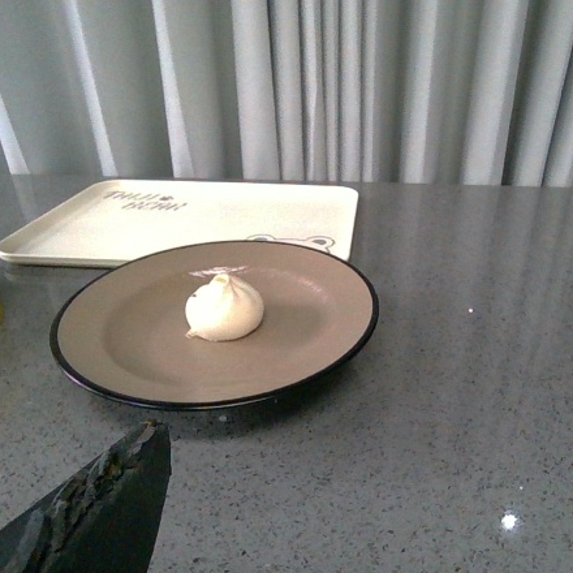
> Gripper needs to go left or right to reach the taupe plate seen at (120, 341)? Answer in a sentence.
For alignment with the taupe plate, the direction of travel is left.
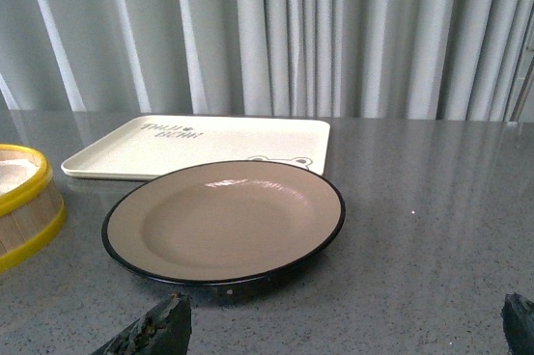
> Gripper needs to go left or right to reach the taupe plate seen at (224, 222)? Answer in a sentence.
For alignment with the taupe plate, the direction of travel is left.
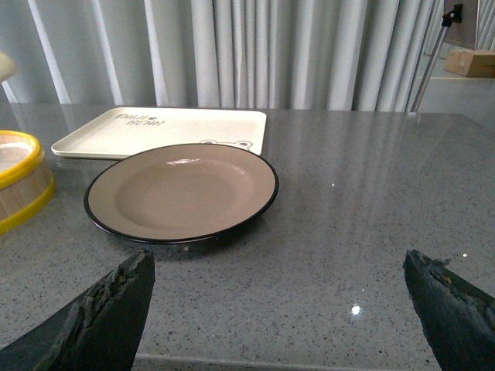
> Gripper needs to go left or right to reach the taupe plate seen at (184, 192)? Answer in a sentence.
For alignment with the taupe plate, the direction of travel is left.
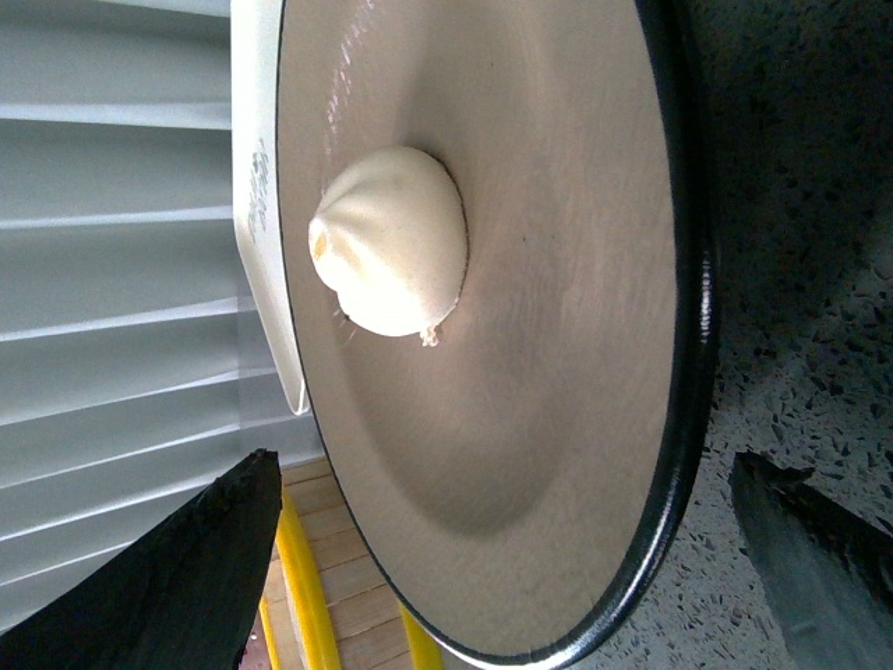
> Gripper needs to go left or right to reach the taupe plate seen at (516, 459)? Answer in a sentence.
For alignment with the taupe plate, the direction of travel is right.
